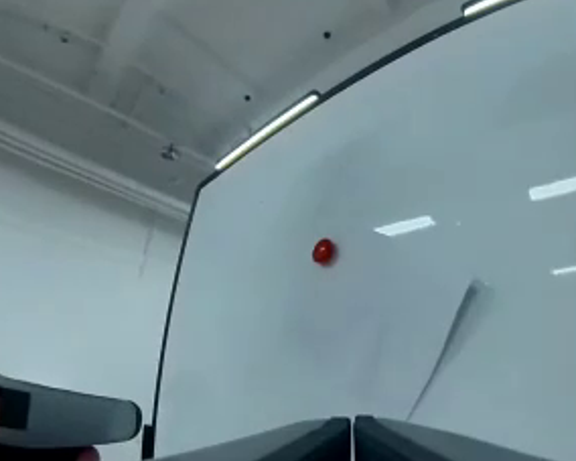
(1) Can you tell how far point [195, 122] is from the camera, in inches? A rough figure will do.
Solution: Roughly 135 in.
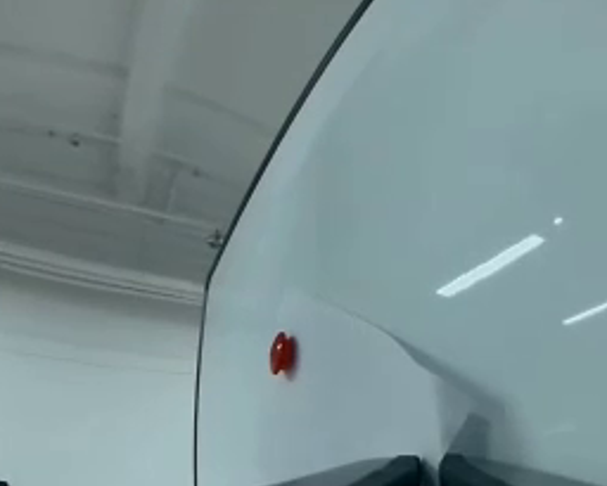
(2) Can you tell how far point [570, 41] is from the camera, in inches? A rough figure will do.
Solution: Roughly 3 in.
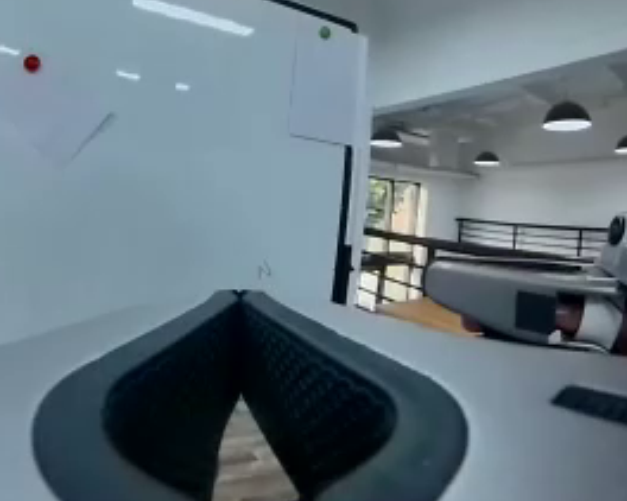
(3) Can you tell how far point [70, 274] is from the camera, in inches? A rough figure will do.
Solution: Roughly 23 in.
